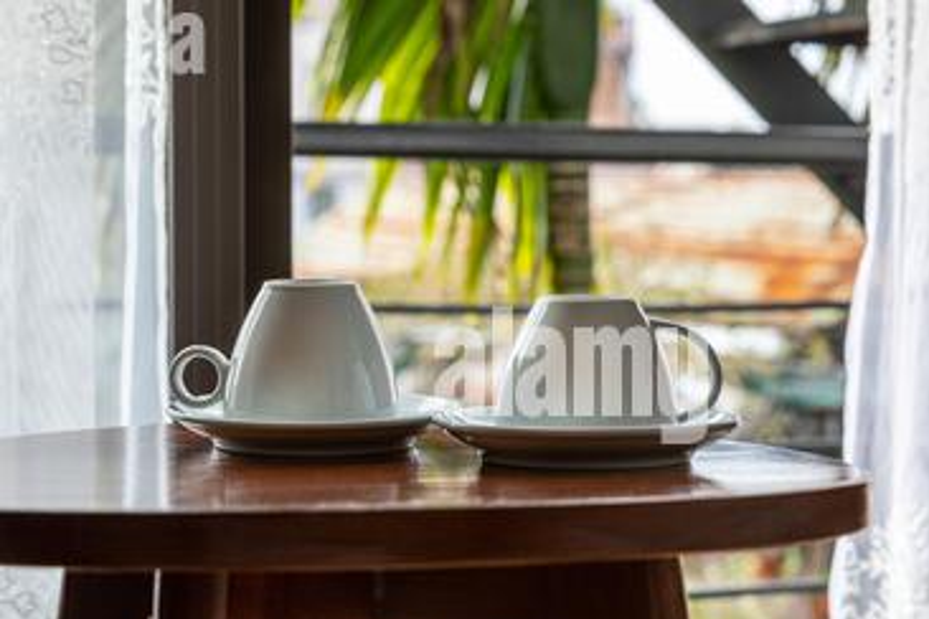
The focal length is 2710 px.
Is the white ceramic cup near (298, 358) small enough across to fit a 0.04 m opening?

No

Set the gripper width for the teacup handle near (709, 358): how wide is it?

0.04 m wide.

Tell me the distance between the camera and the white ceramic cup near (298, 358).

Depth: 1.38 m.

how long is the thing, the saucer near (582, 440)

It measures roughly 0.14 m.

How long is the white ceramic cup near (298, 358), measured along its longest visible side?

It's 0.11 m long.

If I'm looking through this camera, how far away is the teacup handle near (709, 358)?

1.38 m.

